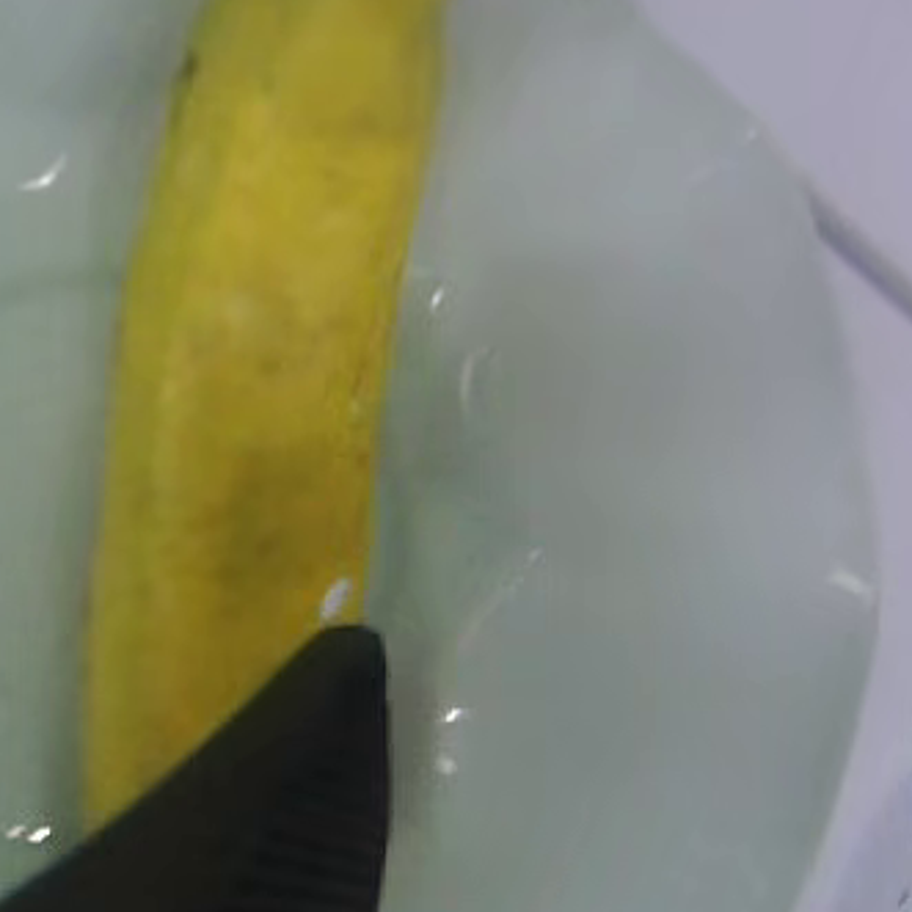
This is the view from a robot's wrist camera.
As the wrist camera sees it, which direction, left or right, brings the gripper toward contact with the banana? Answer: left
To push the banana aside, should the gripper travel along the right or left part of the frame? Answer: left
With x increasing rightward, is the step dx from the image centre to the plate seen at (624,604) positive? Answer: yes
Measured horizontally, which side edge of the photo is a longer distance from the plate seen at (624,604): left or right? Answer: left
